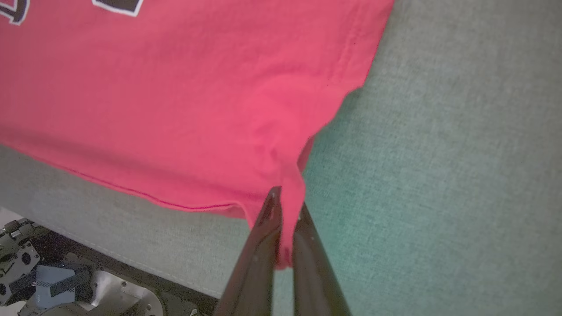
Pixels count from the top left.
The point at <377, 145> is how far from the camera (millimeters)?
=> Depth: 125 mm.
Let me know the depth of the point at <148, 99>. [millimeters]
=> Approximately 137 mm.
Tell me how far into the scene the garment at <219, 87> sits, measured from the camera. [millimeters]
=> 131 mm.
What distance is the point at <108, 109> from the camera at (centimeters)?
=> It's about 14.1 cm away.
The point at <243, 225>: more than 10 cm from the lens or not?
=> yes
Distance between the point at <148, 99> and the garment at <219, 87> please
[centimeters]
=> Straight line: 4.8 cm.
